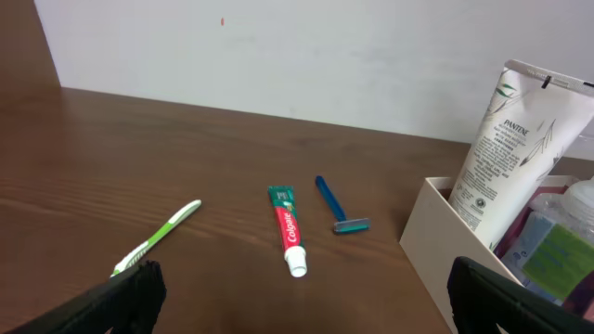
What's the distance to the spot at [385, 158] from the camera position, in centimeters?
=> 52.3
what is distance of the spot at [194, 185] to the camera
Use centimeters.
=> 40.4
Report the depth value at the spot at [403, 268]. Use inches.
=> 12.6
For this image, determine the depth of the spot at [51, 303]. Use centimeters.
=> 24.7
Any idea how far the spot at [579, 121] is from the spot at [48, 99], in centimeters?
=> 78.5
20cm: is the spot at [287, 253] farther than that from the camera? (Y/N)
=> Y
